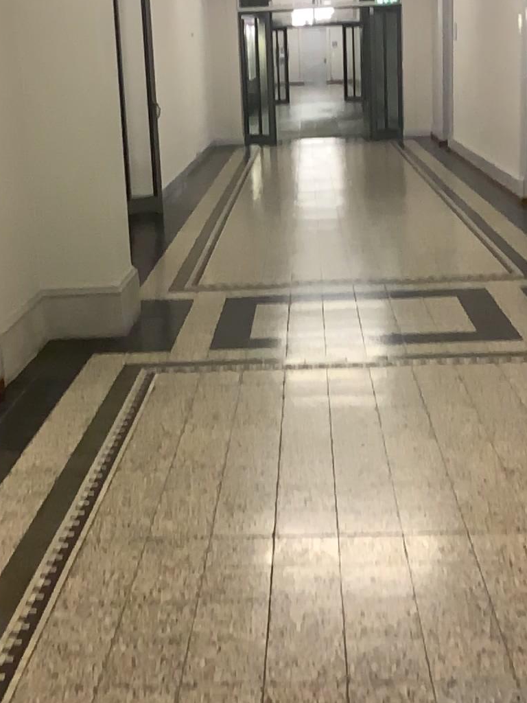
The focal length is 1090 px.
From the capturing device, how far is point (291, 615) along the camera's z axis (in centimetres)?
307

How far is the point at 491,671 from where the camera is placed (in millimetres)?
2771

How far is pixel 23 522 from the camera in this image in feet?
12.2

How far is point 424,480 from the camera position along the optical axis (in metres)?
3.94

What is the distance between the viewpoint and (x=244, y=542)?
11.5 feet

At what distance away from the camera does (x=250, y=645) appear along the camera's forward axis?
292 centimetres

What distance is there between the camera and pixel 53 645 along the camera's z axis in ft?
9.70

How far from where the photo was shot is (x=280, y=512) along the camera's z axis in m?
3.72
